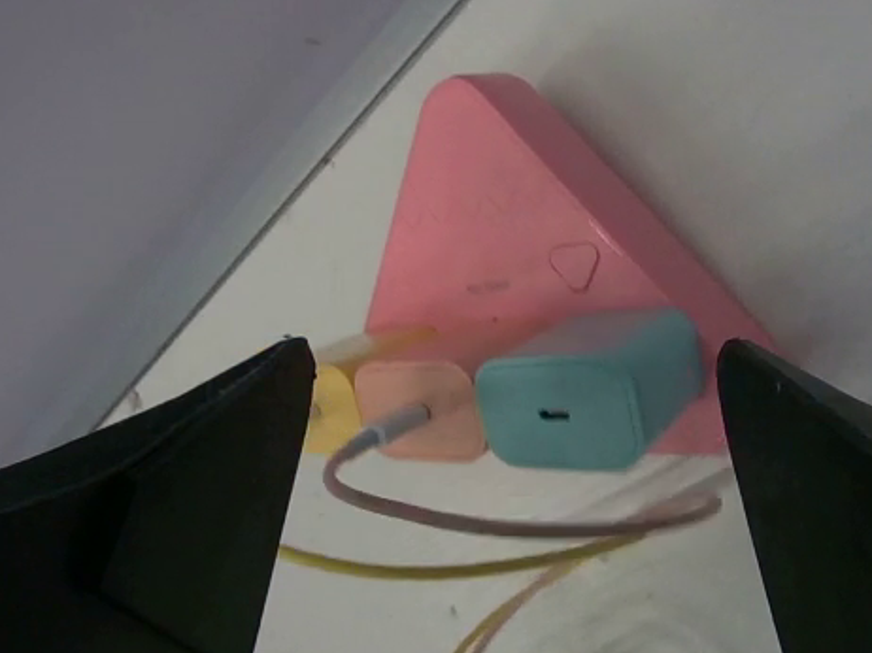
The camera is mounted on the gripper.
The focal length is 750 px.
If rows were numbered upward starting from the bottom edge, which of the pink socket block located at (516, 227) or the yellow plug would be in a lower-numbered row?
the yellow plug

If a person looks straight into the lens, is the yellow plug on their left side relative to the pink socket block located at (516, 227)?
no

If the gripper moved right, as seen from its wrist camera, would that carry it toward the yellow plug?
no

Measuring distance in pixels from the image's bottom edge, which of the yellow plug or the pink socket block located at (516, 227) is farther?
the pink socket block

